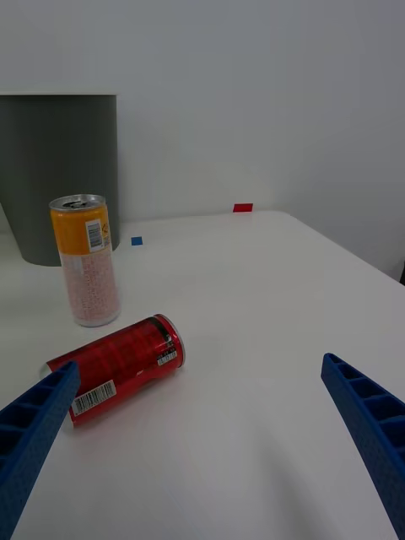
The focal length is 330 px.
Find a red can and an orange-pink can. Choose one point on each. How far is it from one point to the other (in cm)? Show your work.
Red can: at (118, 370), depth ≈ 24.6 cm
Orange-pink can: at (84, 260), depth ≈ 32.0 cm
Difference in the image plane ≈ 9.9 cm
Depth difference = 32.0 − 24.6 = 7.4 cm
Total distance = √(difference in the image plane² + depth difference²) = √(9.9² + 7.4²) = 12.4 cm
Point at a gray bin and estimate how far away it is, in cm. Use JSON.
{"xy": [59, 181], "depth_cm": 43.1}
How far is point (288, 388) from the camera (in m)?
0.286
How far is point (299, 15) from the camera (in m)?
0.564
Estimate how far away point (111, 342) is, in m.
0.259
